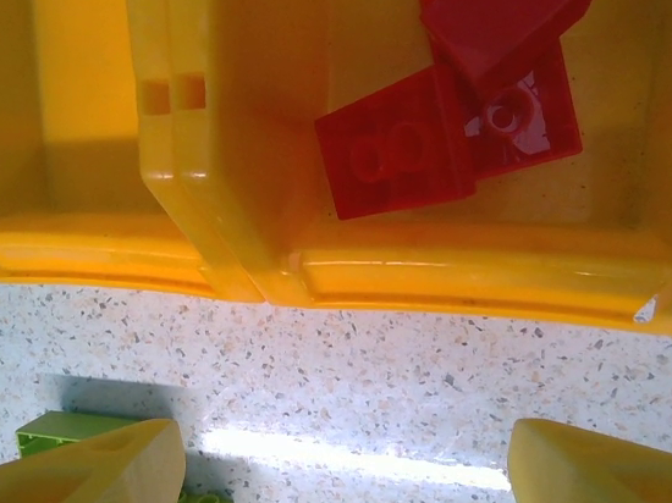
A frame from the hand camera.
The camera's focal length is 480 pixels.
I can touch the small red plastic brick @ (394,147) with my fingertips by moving 13 mm right, 44 mm up and 60 mm forward.
